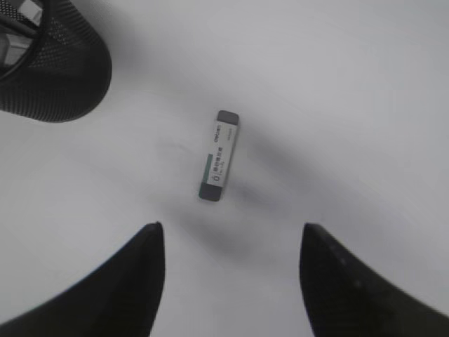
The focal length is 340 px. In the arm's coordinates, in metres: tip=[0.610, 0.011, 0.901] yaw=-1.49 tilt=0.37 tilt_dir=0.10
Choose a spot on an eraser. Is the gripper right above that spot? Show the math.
Eraser: pixel (219, 154)
Spot straight below the gripper: (230, 200)
Gap right in the image ≈ -0.007 m
Gap up in the image ≈ 0.033 m
Image right, in the arm's axes = (cos(yaw), sin(yaw)) = (cos(-1.49), sin(-1.49)) = (0.081, -0.997)
Image up, in the arm's axes = (-sin(yaw), cos(yaw)) = (0.997, 0.081)
Move = gap right * image right + gap up * image up = -0.007 * (0.081, -0.997) + 0.033 * (0.997, 0.081) = (0.032, 0.010) m
Target = tip + move = (0.610, 0.011) + (0.032, 0.010) = (0.642, 0.021) m
Length of the move = sqrt(0.032^2 + 0.010^2) = 0.034 m
Lined up (within 0.02 m)? 0.034 >= 0.02, so no
